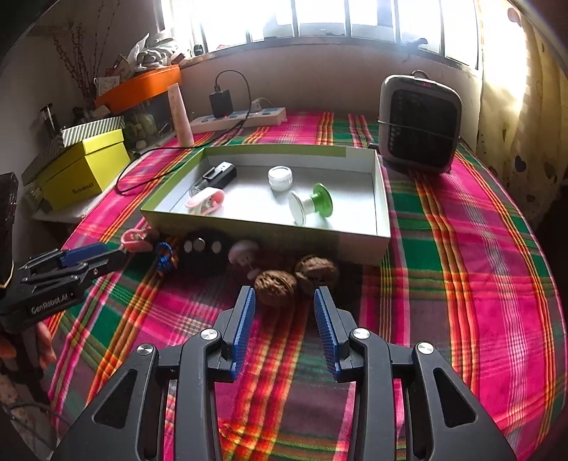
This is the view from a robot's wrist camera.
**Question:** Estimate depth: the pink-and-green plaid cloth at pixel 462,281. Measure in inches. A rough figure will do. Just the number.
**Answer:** 6

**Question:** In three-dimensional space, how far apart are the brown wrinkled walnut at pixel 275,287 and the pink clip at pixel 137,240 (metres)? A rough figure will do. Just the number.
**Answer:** 0.17

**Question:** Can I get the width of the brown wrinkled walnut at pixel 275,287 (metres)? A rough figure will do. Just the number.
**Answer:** 0.03

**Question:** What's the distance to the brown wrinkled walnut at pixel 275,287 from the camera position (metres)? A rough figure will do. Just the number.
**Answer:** 0.14

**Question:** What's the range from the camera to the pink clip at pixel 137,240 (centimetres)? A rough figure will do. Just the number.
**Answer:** 20

